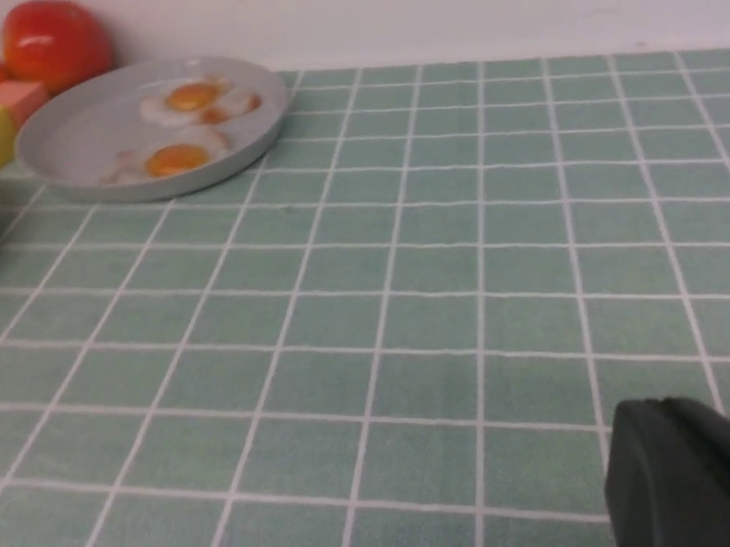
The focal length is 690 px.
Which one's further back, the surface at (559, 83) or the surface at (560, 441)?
surface at (559, 83)
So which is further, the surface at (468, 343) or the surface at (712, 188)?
surface at (712, 188)
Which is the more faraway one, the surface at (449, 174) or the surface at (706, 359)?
surface at (449, 174)
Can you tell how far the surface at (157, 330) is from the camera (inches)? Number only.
13.8
